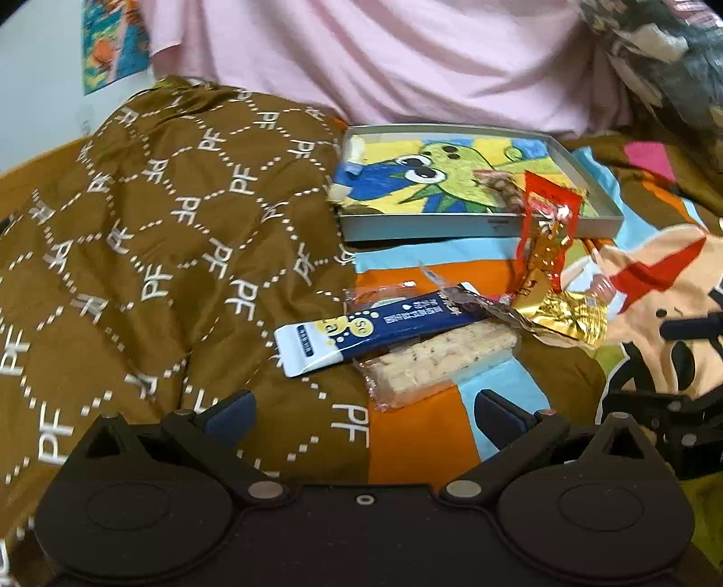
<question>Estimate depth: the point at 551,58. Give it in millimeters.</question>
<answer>429 mm</answer>
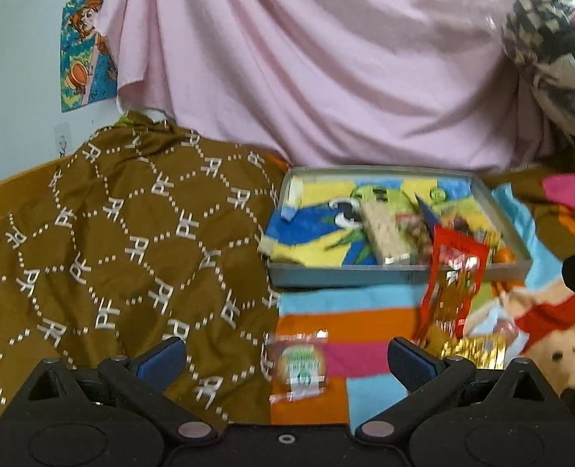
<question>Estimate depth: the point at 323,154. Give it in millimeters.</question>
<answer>570 mm</answer>
